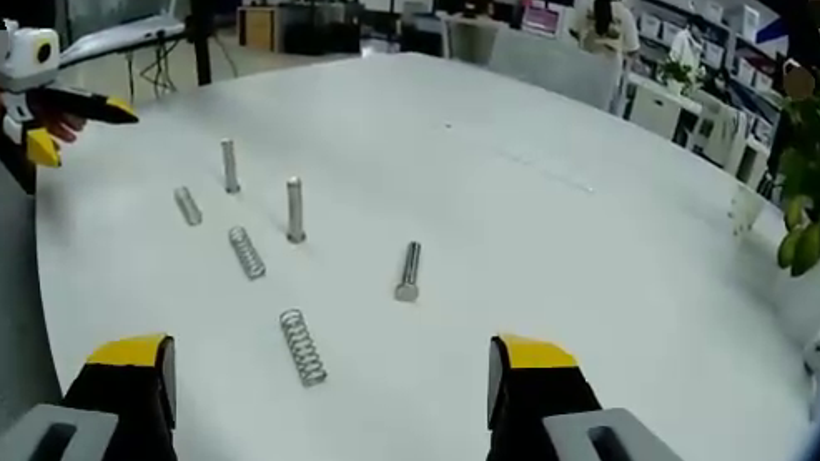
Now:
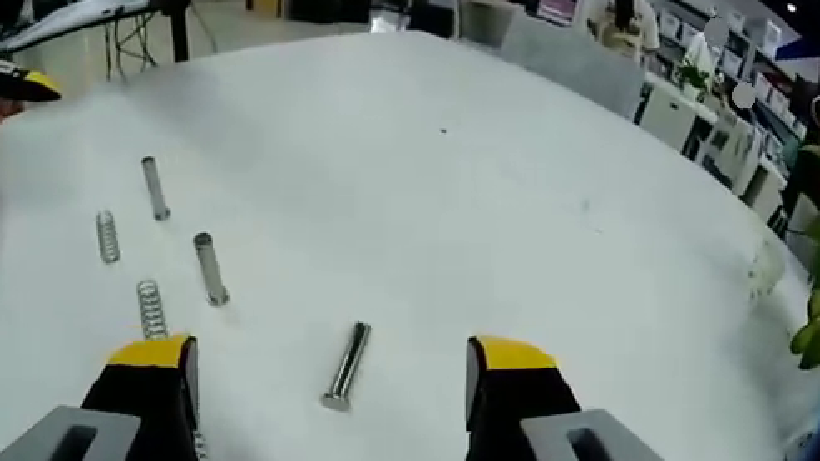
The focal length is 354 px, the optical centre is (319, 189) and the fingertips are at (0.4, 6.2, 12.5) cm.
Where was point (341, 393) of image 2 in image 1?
[411, 282]
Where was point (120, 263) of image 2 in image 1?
[203, 225]
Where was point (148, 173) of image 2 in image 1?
[226, 154]
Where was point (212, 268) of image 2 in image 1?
[298, 210]
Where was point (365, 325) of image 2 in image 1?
[416, 243]
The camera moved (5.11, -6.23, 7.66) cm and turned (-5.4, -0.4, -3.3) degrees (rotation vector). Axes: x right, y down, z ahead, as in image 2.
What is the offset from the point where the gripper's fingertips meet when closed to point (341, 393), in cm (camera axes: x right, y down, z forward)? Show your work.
Match in image 1: (411, 282)
Lens distortion: too large to triangulate
Depth by eye: about 17.6 cm
Right of the camera: about 1.3 cm
Down from the camera: about 11.5 cm
From the fingertips = (right, down, depth) - fingertips = (1.3, 11.5, 17.6) - (0.4, 6.2, 12.5) = (0.9, 5.3, 5.1) cm
Between the fingers? no
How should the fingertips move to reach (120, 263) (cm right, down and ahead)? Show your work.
Match in image 1: (203, 225)
Lens distortion: too large to triangulate
Depth by eye: about 24.4 cm
Right of the camera: about -15.8 cm
Down from the camera: about 5.9 cm
From the fingertips = (right, down, depth) - fingertips = (-15.8, 5.9, 24.4) - (0.4, 6.2, 12.5) = (-16.2, -0.3, 11.9) cm
Between the fingers? no
